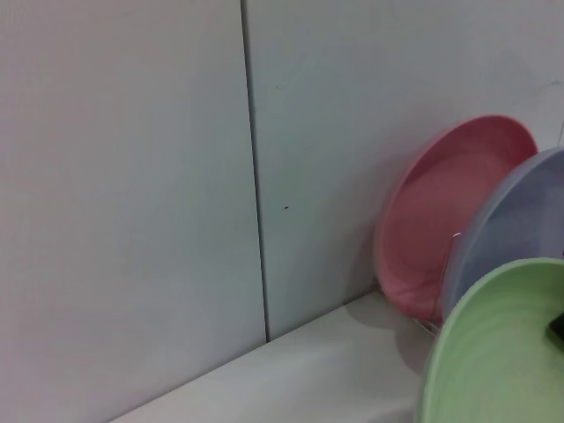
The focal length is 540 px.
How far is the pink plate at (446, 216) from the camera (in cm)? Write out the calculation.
Physical size ~ 18.0 cm
Edge pixels: (391, 301), (496, 116)
Apparent size = sqrt((496 - 391)**2 + (301 - 116)**2) = 213 px
Depth = focal length * physical size / apparent size = 540 * 18.0 / 213 = 45.6 cm
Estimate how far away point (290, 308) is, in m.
0.499
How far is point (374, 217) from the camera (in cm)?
51.2
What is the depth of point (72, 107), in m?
0.315
